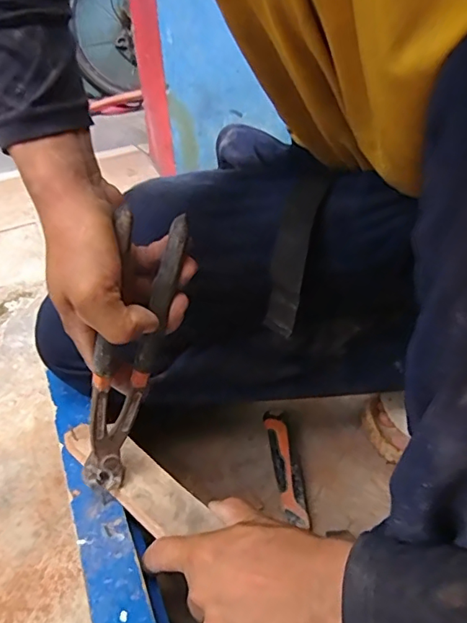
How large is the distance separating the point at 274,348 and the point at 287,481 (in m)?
0.169

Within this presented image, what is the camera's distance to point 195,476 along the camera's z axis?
60.6cm

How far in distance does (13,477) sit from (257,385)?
0.344 meters

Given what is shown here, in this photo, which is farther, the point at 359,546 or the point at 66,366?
the point at 66,366

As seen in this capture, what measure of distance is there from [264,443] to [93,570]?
314 mm

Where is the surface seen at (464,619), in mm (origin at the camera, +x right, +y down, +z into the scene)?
(104, 139, 226)

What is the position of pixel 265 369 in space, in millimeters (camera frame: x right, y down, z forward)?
(33, 60, 515)

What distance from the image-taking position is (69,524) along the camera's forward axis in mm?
558

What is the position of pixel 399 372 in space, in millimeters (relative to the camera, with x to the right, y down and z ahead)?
(183, 68, 557)

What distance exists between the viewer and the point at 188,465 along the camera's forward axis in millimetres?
617

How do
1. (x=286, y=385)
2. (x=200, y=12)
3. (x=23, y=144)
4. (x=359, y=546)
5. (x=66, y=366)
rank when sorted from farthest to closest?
(x=200, y=12)
(x=286, y=385)
(x=66, y=366)
(x=23, y=144)
(x=359, y=546)

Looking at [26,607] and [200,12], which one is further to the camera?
[200,12]

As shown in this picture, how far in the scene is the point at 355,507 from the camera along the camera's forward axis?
1.823 feet

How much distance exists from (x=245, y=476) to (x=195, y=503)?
0.222 metres

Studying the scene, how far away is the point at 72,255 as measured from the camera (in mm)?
297

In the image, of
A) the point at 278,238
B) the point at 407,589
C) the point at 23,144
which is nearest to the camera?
the point at 407,589

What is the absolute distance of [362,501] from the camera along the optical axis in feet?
1.847

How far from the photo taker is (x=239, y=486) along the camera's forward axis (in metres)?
0.596

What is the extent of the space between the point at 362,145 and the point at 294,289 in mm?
142

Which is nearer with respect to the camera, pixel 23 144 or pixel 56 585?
pixel 23 144

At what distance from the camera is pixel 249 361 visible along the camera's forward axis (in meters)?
0.501

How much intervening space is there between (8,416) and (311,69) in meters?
0.623

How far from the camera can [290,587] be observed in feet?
0.930
